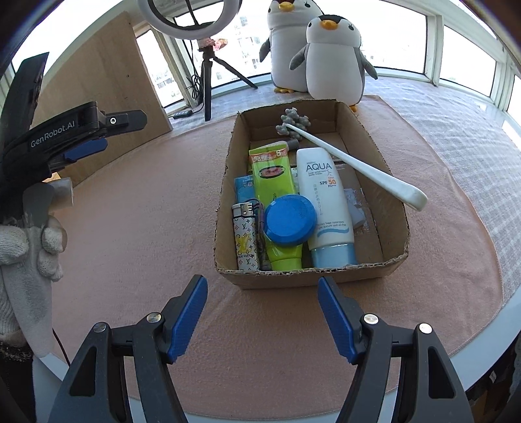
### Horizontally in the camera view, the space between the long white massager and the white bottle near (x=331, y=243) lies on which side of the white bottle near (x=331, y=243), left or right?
right

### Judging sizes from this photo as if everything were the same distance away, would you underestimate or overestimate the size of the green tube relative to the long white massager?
underestimate

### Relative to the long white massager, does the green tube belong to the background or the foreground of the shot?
the background

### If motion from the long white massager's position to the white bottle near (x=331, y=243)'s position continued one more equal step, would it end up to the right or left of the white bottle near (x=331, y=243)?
left

